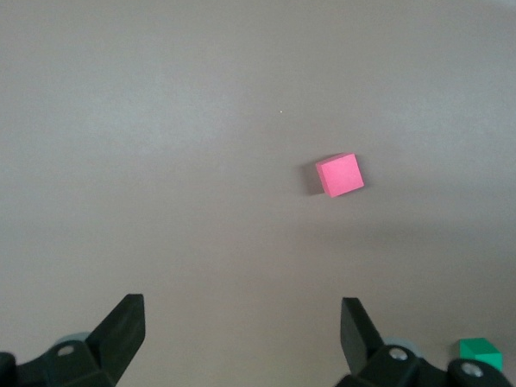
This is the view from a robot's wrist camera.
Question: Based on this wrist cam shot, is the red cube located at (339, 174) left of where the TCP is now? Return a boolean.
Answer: false

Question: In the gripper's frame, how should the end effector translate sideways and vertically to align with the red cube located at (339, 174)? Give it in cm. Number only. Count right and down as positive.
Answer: (13.7, -5.3)

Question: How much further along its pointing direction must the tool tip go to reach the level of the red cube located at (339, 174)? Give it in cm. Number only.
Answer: 40.7

